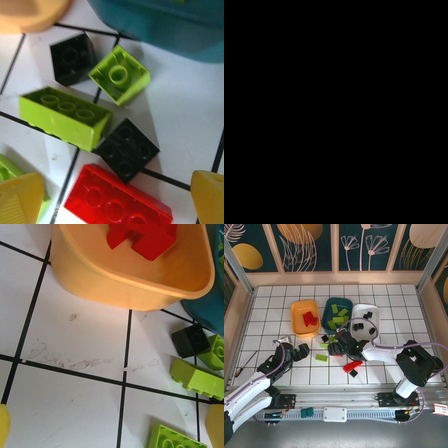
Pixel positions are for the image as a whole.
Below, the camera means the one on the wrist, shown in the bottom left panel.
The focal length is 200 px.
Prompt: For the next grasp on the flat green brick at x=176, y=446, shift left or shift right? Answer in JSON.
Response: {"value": "right"}

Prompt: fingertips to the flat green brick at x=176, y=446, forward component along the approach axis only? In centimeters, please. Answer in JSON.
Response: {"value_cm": 5.3}

